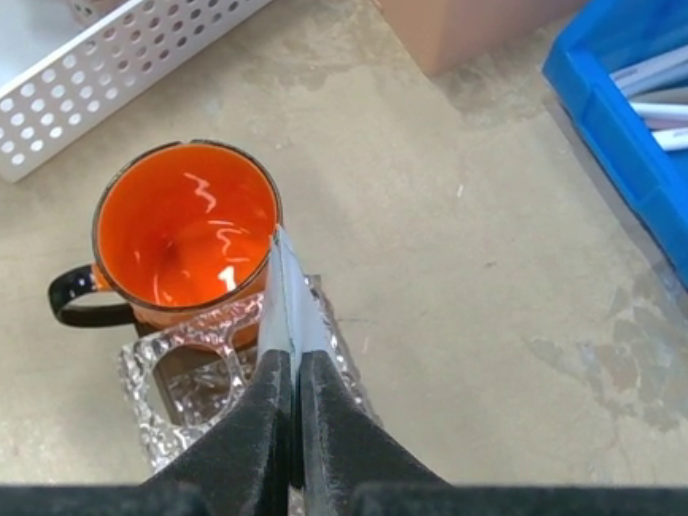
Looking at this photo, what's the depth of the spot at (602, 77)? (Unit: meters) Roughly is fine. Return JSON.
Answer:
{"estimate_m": 0.42}
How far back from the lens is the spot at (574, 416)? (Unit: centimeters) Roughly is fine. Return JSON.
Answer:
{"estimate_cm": 40}
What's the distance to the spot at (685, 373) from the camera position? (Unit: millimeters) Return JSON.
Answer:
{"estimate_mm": 407}
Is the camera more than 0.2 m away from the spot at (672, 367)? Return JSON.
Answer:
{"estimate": true}
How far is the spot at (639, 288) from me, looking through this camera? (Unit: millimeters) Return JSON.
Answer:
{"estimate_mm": 427}
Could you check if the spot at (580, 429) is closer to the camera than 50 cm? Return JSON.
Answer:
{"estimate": true}
